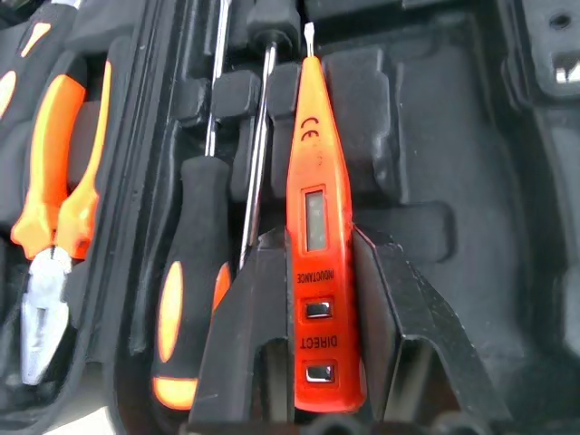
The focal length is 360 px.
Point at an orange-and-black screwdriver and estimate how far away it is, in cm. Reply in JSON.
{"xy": [188, 307], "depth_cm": 11.0}
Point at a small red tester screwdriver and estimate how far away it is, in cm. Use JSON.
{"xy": [315, 227], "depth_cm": 9.4}
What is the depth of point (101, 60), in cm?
16.5
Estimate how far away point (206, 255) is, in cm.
11.4
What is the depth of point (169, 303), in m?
0.112
